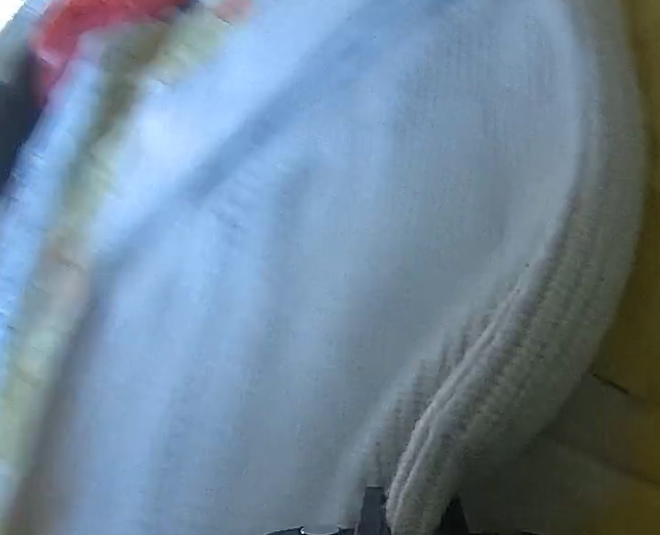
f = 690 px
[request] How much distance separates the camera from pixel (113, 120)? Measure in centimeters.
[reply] ~86.2 centimeters.
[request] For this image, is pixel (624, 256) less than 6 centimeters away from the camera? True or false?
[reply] False.
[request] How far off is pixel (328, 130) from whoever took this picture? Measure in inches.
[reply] ~13.0 inches.
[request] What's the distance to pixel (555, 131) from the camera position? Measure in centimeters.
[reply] ~19.8 centimeters.
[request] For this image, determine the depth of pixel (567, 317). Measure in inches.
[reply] ~4.5 inches.
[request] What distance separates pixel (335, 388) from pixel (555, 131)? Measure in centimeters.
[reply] ~10.9 centimeters.
